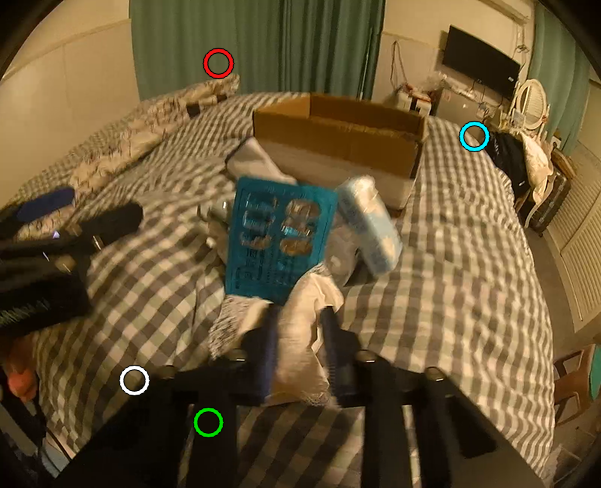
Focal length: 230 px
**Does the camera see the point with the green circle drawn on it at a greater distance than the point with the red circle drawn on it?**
No.

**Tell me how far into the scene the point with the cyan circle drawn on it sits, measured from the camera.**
129.1 cm.

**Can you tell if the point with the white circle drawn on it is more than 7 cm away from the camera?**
Yes.

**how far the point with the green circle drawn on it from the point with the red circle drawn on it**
168.2 cm.

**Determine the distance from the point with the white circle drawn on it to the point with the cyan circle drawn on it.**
216.0 cm.

